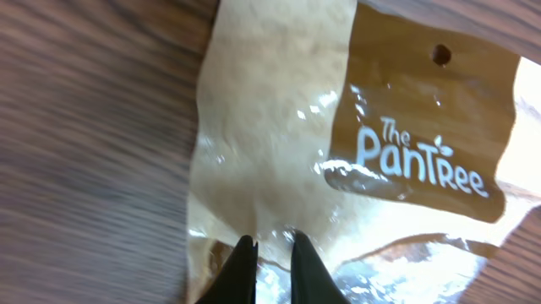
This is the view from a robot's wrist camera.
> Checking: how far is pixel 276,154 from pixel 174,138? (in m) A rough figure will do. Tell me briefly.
Pixel 276,154 and pixel 174,138 sit about 0.04 meters from each other.
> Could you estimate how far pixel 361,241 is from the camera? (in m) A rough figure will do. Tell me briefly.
The estimated depth of pixel 361,241 from the camera is 0.13 meters.
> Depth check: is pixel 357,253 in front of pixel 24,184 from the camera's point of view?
no
